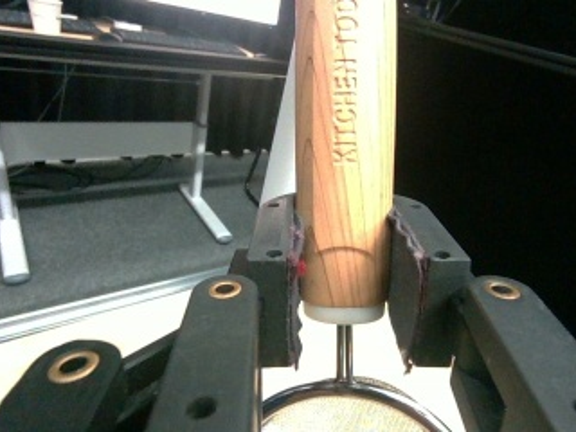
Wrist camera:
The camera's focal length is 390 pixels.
Find the depth of the point at x=528, y=144.

98.8 cm

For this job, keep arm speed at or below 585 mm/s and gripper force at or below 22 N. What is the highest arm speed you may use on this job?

The highest arm speed allowed is 585 mm/s.

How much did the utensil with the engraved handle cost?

Can't tell from the photo.

What distance separates the wooden-handled strainer at x=346, y=153 from the point at x=530, y=161?

109.8 cm

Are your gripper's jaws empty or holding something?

They are holding something, with a wooden handle clamped between them.

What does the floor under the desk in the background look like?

It is a grey floor that looks carpeted.

